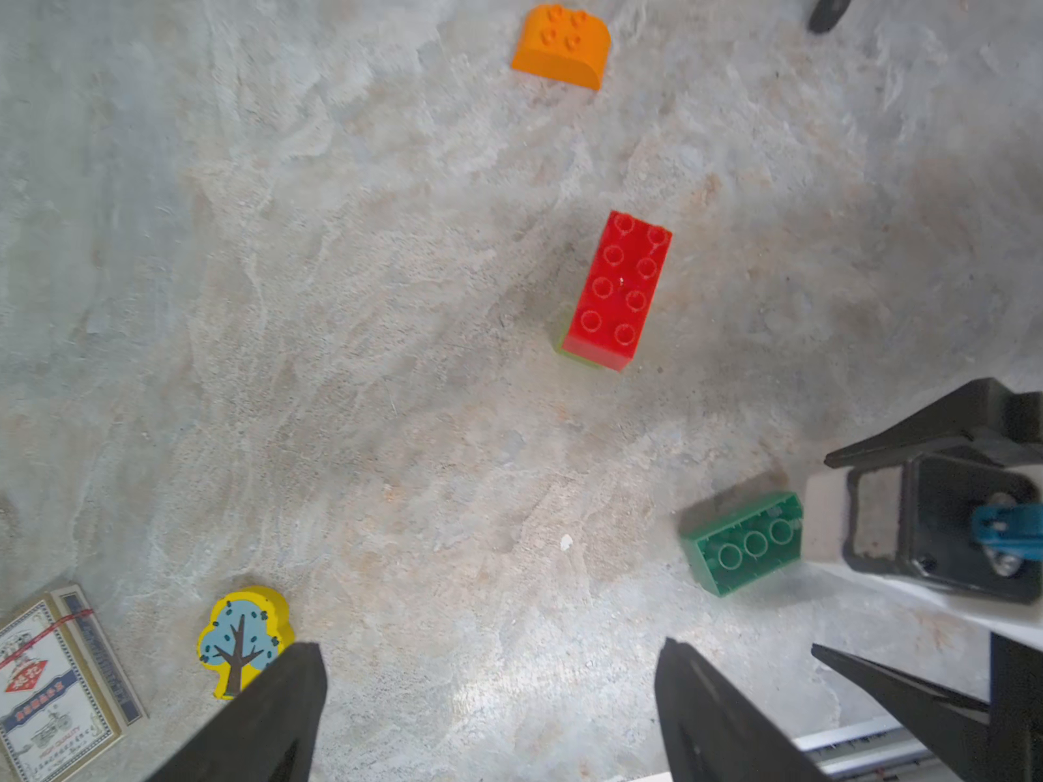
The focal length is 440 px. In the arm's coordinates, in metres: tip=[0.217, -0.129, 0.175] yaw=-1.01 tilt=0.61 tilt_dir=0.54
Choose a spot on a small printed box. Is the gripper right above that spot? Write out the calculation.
Small printed box: at (42, 669)
Spot straight below the gripper: (488, 544)
Error right in the picture ≈ -0.243 m
Error up in the picture ≈ -0.059 m
Picture right, in the arm's axes = (cos(yaw), sin(yaw)) = (cos(-1.01), sin(-1.01)) = (0.532, -0.847)
Picture up, in the arm's axes = (-sin(yaw), cos(yaw)) = (0.847, 0.532)
Move = error right × picture right + error up × picture up = -0.243 × (0.532, -0.847) + (-0.059) × (0.847, 0.532) = (-0.179, 0.174) m
Target = tip + move = (0.217, -0.129) + (-0.179, 0.174) = (0.038, 0.045) m
Distance to move = √((-0.179)² + 0.174²) = 0.250 m
Lined up (within 0.02 m)? 0.250 ≥ 0.02, so no
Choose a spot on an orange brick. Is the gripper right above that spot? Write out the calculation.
Orange brick: at (563, 47)
Spot straight below the gripper: (488, 544)
Error right in the picture ≈ 0.047 m
Error up in the picture ≈ 0.287 m
Picture right, in the arm's axes = (cos(yaw), sin(yaw)) = (cos(-1.01), sin(-1.01)) = (0.532, -0.847)
Picture up, in the arm's axes = (-sin(yaw), cos(yaw)) = (0.847, 0.532)
Move = error right × picture right + error up × picture up = 0.047 × (0.532, -0.847) + 0.287 × (0.847, 0.532) = (0.268, 0.113) m
Target = tip + move = (0.217, -0.129) + (0.268, 0.113) = (0.485, -0.016) m
Distance to move = √(0.268² + 0.113²) = 0.291 m
Lined up (within 0.02 m)? 0.291 ≥ 0.02, so no
